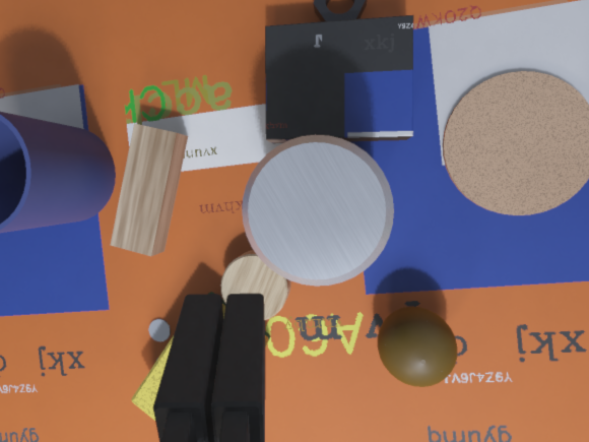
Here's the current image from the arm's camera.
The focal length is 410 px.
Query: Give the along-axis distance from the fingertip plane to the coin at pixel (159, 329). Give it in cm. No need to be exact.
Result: That'd be 19 cm.
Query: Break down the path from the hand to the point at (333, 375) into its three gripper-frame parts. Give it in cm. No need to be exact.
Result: About 6 cm right, 19 cm down and 16 cm forward.
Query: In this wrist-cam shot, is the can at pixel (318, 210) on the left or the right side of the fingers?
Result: Right, that's it.
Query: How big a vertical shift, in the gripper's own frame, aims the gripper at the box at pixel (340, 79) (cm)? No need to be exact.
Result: Shift 2 cm up to line up.
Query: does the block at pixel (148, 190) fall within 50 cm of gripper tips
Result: Yes.
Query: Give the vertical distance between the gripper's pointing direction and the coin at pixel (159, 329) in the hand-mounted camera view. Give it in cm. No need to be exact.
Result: Target offset 17 cm down.
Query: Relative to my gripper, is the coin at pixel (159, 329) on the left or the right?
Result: From what I can see, left.
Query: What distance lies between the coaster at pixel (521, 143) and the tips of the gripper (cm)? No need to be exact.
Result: Estimated at 27 cm.
